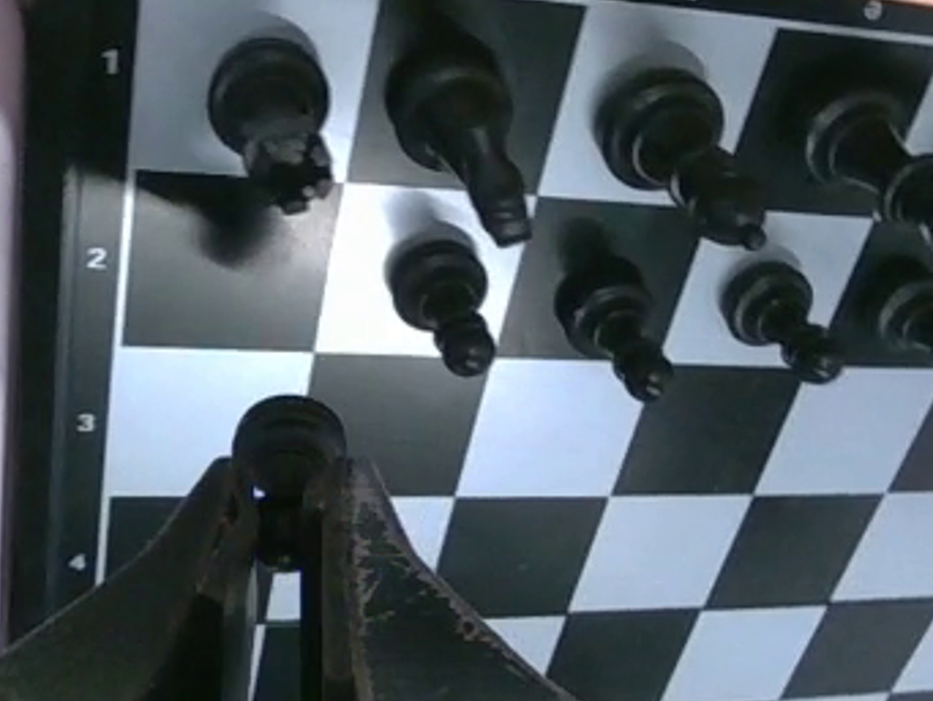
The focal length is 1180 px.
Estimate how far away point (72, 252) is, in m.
0.177
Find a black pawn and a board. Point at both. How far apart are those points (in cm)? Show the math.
Black pawn: pixel (767, 293), depth ≈ 19.9 cm
Board: pixel (887, 546), depth ≈ 25.2 cm
Offset in the image plane ≈ 7.1 cm
Depth offset = 25.2 − 19.9 = 5.3 cm
Distance = √(offset in the image plane² + depth offset²) = √(7.1² + 5.3²) = 8.9 cm
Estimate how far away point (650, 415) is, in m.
0.217
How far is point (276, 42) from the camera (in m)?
0.164
